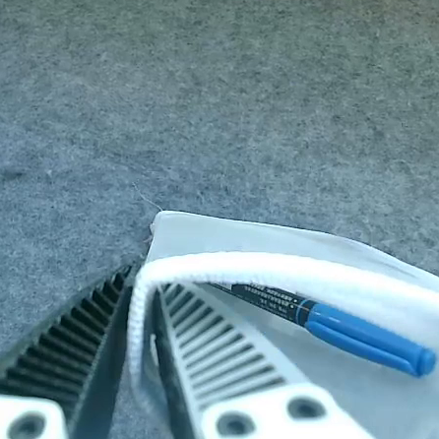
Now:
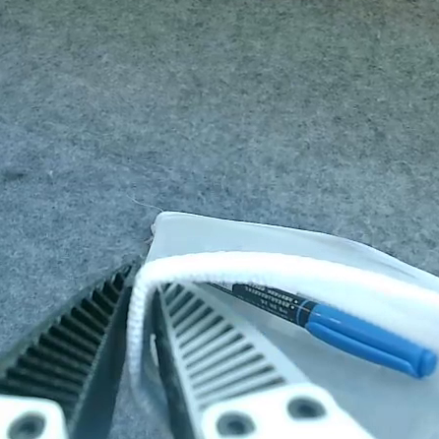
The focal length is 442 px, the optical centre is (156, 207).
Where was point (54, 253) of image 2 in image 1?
[53, 252]
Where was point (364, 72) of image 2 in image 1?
[363, 70]
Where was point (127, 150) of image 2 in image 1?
[126, 149]
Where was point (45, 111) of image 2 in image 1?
[44, 110]
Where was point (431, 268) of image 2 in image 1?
[430, 267]
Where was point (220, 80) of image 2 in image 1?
[219, 78]
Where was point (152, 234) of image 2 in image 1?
[151, 234]
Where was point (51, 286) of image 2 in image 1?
[50, 286]
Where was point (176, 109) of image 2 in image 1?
[175, 108]
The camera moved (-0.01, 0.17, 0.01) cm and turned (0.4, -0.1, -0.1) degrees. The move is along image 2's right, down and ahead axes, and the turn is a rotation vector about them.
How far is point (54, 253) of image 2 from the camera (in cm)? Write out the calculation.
Same point in image 1: (53, 252)
Lens distortion: small
With the camera's turn undone = (53, 252) rotated by (-0.4, 0.1, 0.1) degrees = (54, 255)
Disparity in y = 255 - 253 = 2 px, too small to triangulate
Depth by eye: about 30.5 cm
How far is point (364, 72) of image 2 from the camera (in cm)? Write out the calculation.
Same point in image 1: (363, 70)
Lens distortion: small
With the camera's turn undone = (363, 70) rotated by (-0.4, 0.1, 0.1) degrees = (364, 74)
Disparity in y = 74 - 72 = 2 px, too small to triangulate
Depth by eye: about 34.2 cm
